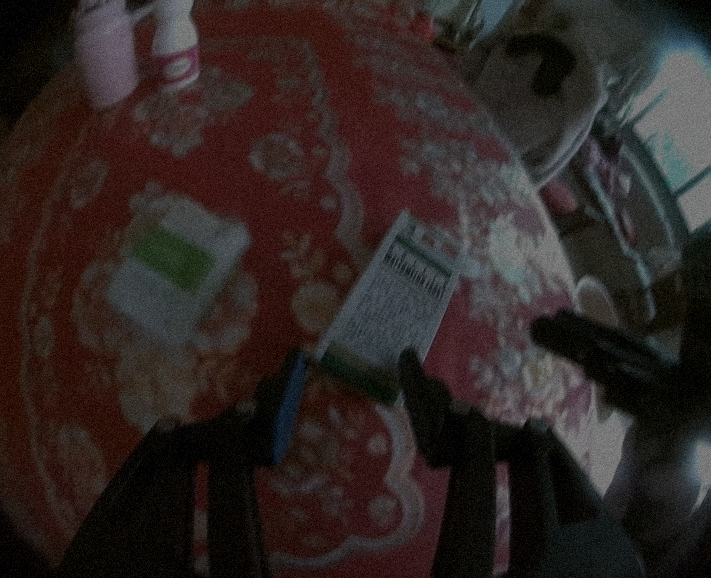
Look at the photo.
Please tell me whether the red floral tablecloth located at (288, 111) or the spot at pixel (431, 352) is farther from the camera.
The red floral tablecloth located at (288, 111)
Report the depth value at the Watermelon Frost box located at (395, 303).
0.144 meters
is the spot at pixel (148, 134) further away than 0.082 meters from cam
Yes
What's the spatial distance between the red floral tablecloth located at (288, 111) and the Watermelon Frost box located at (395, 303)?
0.193 meters
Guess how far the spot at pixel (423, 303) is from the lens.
0.149 meters
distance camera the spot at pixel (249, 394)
0.129 meters
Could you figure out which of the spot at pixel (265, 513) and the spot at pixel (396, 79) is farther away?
The spot at pixel (396, 79)
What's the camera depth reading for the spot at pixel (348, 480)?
0.127 meters
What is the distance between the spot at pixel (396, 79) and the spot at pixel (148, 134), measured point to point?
0.299 meters
